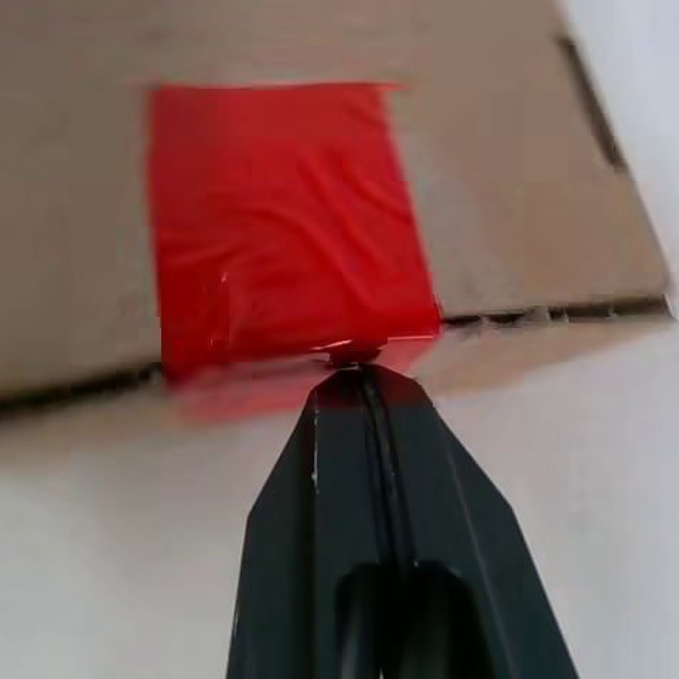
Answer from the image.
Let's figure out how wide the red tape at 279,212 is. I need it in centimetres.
~4.2 cm.
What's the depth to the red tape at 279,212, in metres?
~0.088 m.
